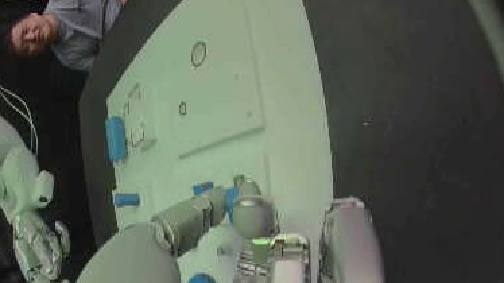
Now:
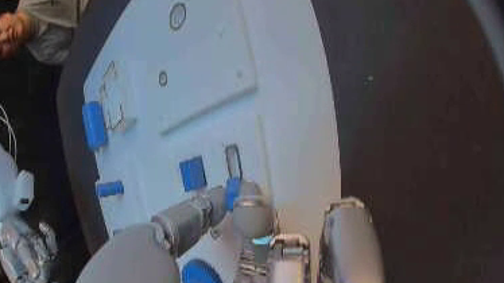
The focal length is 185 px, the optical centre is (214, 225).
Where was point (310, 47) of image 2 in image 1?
[312, 94]
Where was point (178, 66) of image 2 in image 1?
[197, 99]
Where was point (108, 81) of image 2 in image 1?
[131, 100]
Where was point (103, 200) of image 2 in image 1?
[118, 209]
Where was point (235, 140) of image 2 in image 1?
[243, 172]
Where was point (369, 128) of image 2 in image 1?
[361, 169]
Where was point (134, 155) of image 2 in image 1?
[152, 173]
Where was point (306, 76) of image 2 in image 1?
[307, 120]
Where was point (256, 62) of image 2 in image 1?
[265, 105]
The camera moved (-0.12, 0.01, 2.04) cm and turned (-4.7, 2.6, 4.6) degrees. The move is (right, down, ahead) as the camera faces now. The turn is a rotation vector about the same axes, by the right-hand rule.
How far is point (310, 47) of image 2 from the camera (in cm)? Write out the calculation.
Match in image 1: (312, 94)
Lens distortion: too large to triangulate
Estimated depth ≈ 8.9 cm
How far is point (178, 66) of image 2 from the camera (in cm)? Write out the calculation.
Match in image 1: (197, 99)
Lens distortion: too large to triangulate
Estimated depth ≈ 14.0 cm
